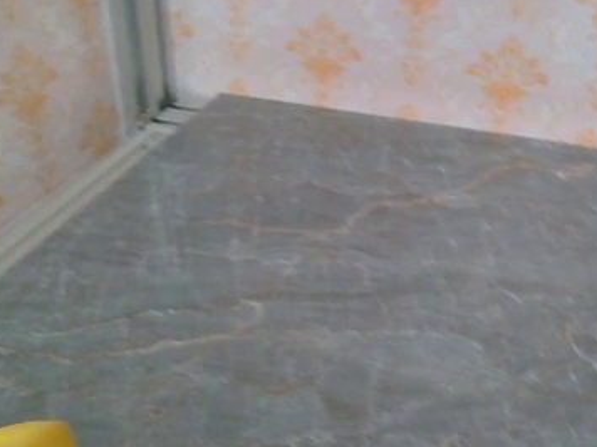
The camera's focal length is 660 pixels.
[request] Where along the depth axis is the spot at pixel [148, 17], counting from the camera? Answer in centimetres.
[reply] roughly 52.4 cm
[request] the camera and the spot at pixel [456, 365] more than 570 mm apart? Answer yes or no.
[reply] no
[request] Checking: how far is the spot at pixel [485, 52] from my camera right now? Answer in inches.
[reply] roughly 18.8 in
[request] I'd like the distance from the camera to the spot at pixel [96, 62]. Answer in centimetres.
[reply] roughly 51.2 cm
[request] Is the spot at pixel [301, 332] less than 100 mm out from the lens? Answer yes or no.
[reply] no
